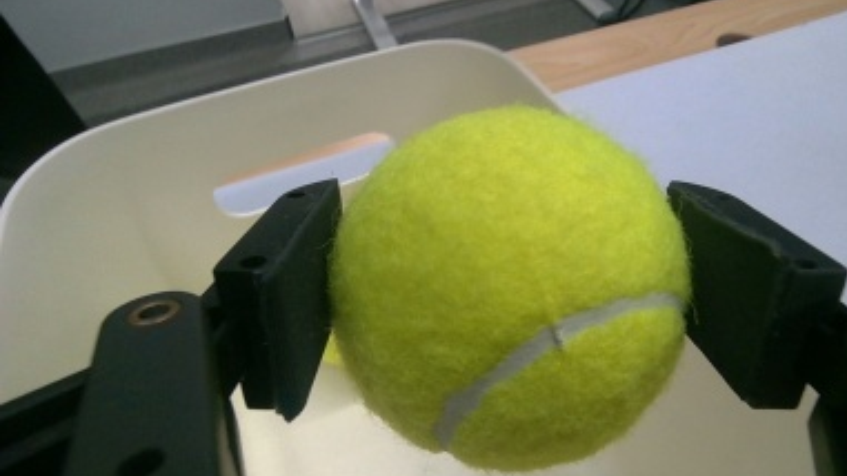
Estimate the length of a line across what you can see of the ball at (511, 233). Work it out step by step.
True size ≈ 5.4 cm
Edge pixels: (511, 105), (511, 470)
Size in the image = 470 − 105 = 365 px
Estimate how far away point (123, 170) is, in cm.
17.9
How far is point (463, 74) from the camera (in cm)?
20.5
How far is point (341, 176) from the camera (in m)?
0.34
